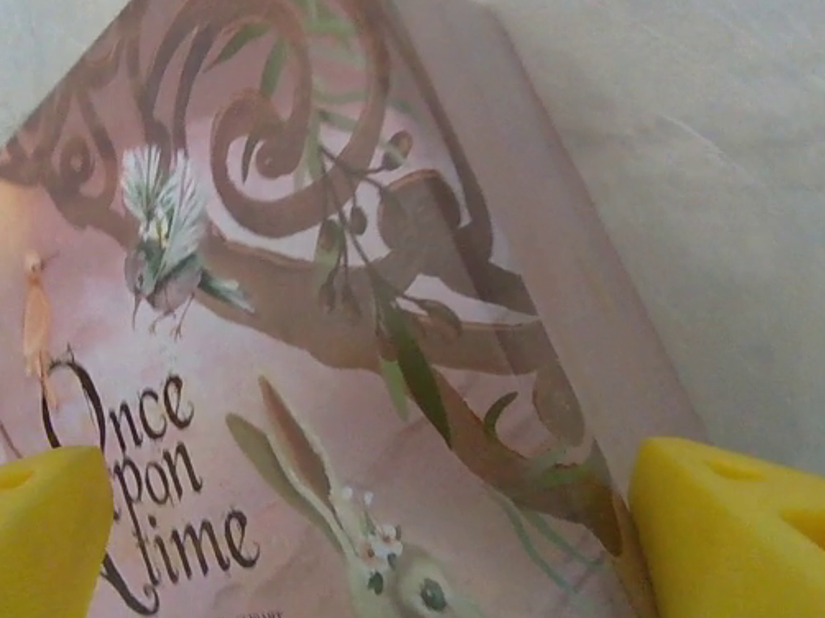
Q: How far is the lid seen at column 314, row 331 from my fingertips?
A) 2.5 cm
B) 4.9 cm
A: A) 2.5 cm
